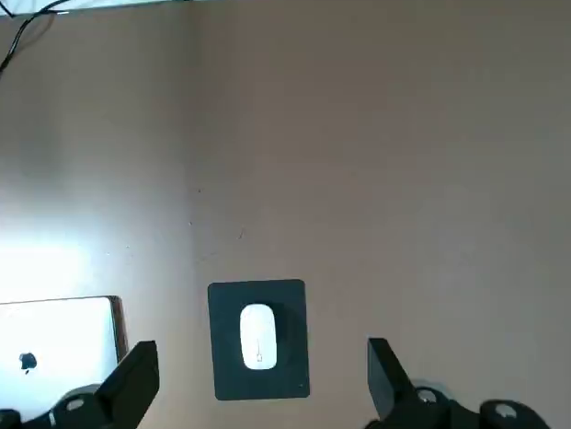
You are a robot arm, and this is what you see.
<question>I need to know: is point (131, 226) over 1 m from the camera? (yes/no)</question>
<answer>no</answer>
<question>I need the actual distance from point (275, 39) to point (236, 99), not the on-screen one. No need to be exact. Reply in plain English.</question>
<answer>About 0.11 m.</answer>
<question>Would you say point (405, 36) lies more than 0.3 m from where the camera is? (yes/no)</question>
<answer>yes</answer>
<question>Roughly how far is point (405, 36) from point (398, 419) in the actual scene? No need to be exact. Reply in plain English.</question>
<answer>Somewhere around 0.60 m.</answer>
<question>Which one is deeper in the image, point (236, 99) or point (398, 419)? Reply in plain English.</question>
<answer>I'd go with point (236, 99).</answer>
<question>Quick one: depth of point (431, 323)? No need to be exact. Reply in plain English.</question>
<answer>The camera is 0.59 m from point (431, 323).</answer>
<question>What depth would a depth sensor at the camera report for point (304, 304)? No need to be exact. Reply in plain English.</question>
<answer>The depth is 0.60 m.</answer>
